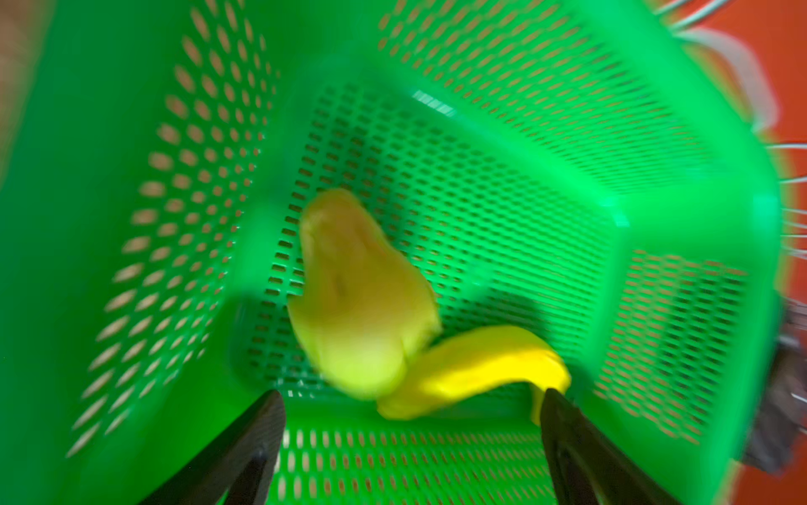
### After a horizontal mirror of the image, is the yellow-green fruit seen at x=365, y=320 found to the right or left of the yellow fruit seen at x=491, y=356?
right

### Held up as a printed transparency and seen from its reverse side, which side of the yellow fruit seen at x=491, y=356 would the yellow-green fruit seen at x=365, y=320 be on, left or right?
right

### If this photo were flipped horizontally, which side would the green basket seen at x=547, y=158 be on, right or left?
left

